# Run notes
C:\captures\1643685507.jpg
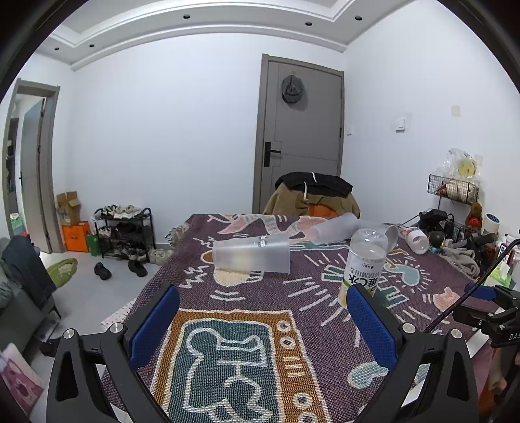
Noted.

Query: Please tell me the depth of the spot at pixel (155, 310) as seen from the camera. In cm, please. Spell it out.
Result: Eight centimetres
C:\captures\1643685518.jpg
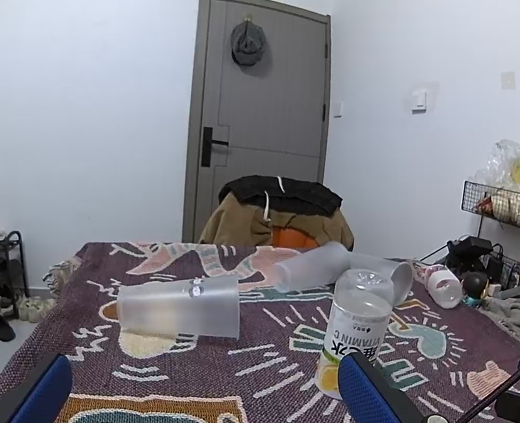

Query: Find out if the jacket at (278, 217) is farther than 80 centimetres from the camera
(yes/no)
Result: Yes
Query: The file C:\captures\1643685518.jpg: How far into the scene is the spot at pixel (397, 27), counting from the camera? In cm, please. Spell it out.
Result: One hundred thirty-four centimetres
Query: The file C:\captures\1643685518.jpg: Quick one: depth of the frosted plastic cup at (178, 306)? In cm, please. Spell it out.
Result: Thirty-six centimetres
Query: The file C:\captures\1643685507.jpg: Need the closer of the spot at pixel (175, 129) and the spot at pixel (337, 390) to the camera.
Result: The spot at pixel (337, 390)
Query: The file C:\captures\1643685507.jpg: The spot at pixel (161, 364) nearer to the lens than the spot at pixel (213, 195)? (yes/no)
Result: Yes
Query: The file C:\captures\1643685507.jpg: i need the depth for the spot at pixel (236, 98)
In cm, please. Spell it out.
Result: One hundred fifty-eight centimetres
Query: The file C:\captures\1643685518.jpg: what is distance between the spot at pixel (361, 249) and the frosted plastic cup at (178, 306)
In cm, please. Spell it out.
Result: One hundred forty-seven centimetres
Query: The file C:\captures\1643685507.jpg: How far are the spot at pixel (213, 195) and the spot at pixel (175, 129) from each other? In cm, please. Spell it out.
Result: Seventy-four centimetres
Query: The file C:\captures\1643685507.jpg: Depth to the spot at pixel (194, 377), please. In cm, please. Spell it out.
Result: Seventeen centimetres
